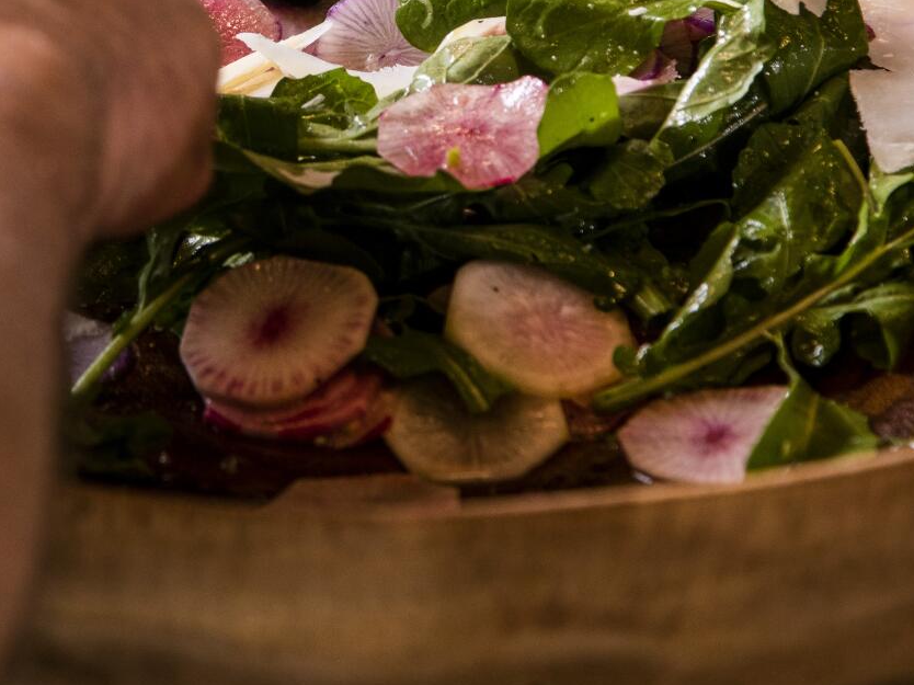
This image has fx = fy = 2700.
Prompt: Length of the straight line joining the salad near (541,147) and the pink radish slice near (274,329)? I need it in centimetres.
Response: 6.9 cm

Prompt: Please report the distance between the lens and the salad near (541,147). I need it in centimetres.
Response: 58.1 cm

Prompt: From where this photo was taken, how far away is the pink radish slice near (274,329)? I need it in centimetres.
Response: 57.2 cm

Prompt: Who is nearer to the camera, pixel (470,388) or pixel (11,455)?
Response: Pixel (11,455)

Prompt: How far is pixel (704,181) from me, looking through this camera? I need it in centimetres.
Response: 61.9 cm

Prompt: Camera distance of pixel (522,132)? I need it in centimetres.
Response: 58.5 cm

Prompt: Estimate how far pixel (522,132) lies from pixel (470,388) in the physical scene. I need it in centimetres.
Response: 5.9 cm

